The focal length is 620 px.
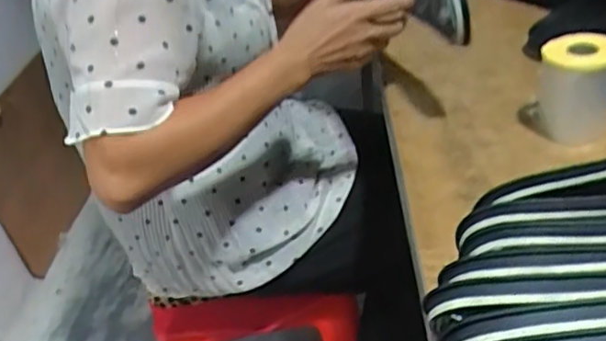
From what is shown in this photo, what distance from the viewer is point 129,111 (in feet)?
1.772

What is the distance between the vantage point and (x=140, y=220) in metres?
0.735

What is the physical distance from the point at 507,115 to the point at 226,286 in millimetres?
389

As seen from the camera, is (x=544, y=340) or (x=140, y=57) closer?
(x=544, y=340)

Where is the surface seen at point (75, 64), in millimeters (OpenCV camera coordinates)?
(-208, -97, 567)

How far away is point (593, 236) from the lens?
15.45 inches

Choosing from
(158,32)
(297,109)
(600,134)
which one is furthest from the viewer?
(297,109)

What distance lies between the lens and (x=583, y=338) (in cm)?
33.3

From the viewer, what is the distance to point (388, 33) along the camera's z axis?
64.8 centimetres

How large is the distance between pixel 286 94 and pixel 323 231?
0.224 m

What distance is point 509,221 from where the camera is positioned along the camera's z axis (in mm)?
422

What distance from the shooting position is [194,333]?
0.881 m

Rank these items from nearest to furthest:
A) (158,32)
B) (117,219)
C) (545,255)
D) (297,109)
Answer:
(545,255)
(158,32)
(117,219)
(297,109)

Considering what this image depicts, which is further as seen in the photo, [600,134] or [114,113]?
[600,134]

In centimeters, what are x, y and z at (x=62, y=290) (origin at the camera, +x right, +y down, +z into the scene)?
(-59.6, 29.8, 154.2)

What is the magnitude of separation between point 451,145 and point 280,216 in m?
0.241

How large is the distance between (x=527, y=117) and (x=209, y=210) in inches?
14.46

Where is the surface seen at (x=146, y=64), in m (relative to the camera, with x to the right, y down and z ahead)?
(-0.141, -0.095, 0.558)

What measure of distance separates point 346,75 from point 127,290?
0.872 meters

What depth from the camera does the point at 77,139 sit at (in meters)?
0.569

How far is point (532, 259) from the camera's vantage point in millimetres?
384

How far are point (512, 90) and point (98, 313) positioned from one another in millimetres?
1099

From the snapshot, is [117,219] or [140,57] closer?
[140,57]
